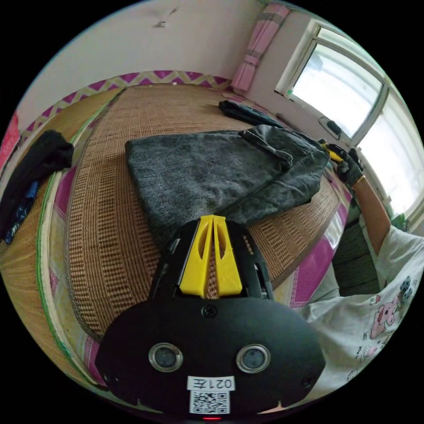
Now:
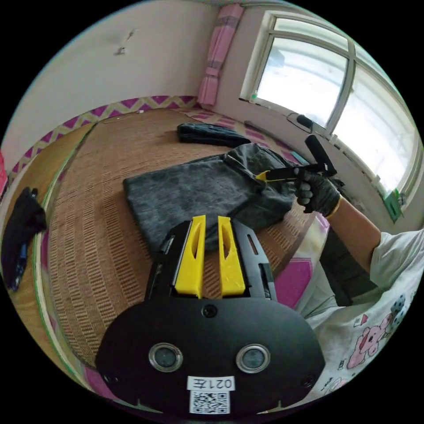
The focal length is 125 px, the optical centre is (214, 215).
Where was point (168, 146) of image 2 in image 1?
[209, 117]
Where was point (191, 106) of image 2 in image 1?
[223, 88]
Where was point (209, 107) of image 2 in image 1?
[241, 92]
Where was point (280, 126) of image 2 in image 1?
[310, 126]
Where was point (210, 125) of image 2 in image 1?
[248, 108]
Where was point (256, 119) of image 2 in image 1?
[288, 113]
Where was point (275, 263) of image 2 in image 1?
[304, 241]
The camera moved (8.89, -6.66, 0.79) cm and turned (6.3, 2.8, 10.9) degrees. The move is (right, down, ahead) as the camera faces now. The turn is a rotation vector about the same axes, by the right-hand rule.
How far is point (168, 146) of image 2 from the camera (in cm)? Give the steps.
Same point in image 1: (209, 117)
Lens distortion: too large to triangulate
Depth by eye ≈ 52.3 cm
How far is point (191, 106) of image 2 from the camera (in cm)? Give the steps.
Same point in image 1: (223, 88)
Lens distortion: too large to triangulate
Depth by eye ≈ 159.8 cm
